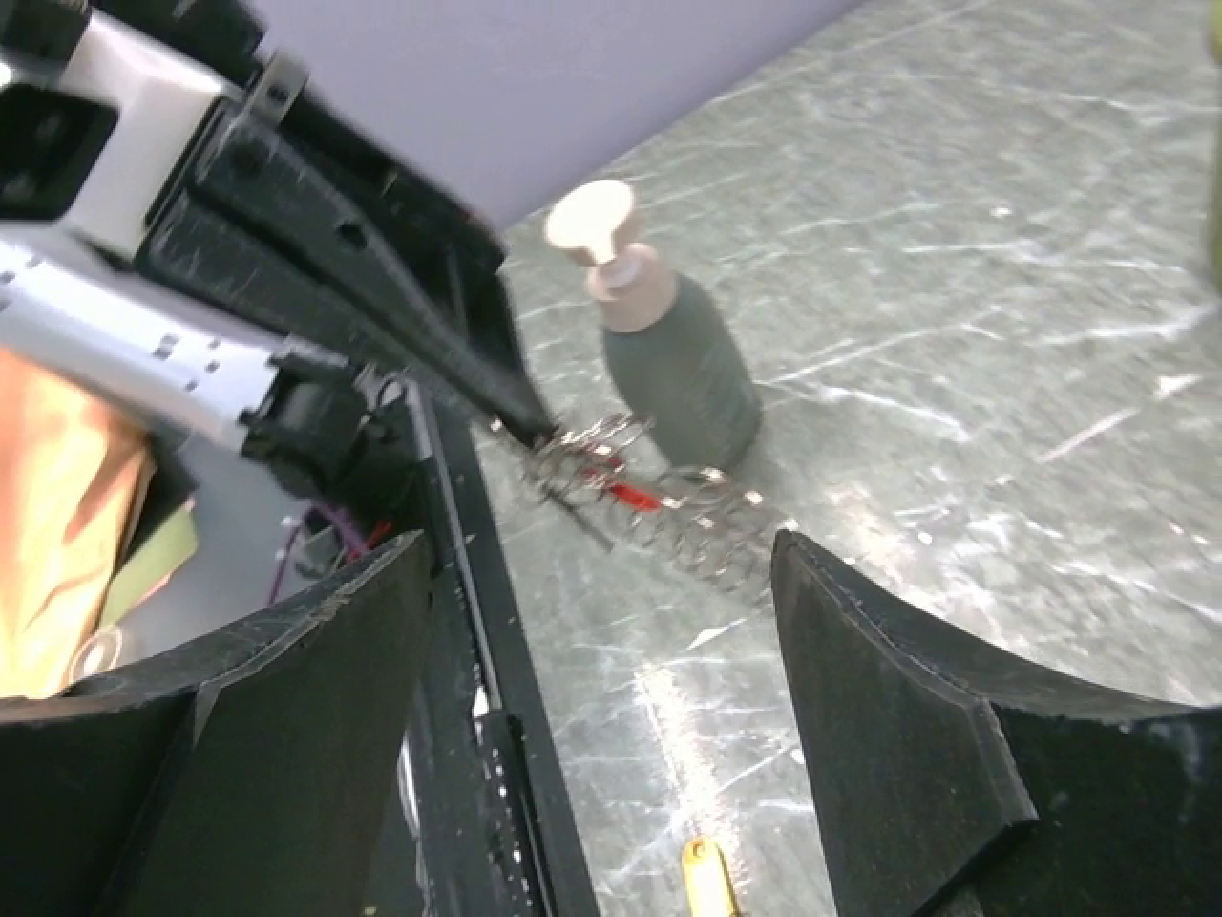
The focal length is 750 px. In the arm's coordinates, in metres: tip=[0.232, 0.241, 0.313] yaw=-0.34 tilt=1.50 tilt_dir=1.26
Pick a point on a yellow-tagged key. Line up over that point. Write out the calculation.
Yellow-tagged key: at (707, 877)
Where the gripper would land: (859, 815)
Error right in the image ~ -0.080 m
Error up in the image ~ -0.025 m
Image right, in the arm's axes = (cos(yaw), sin(yaw)) = (cos(-0.34), sin(-0.34)) = (0.943, -0.333)
Image up, in the arm's axes = (-sin(yaw), cos(yaw)) = (0.333, 0.943)
Move = error right * image right + error up * image up = -0.080 * (0.943, -0.333) + (-0.025) * (0.333, 0.943) = (-0.084, 0.003) m
Target = tip + move = (0.232, 0.241) + (-0.084, 0.003) = (0.148, 0.244) m
Distance to move = sqrt((-0.084)**2 + 0.003**2) = 0.084 m
Already lined up (within 0.02 m)? 0.084 >= 0.02, so no
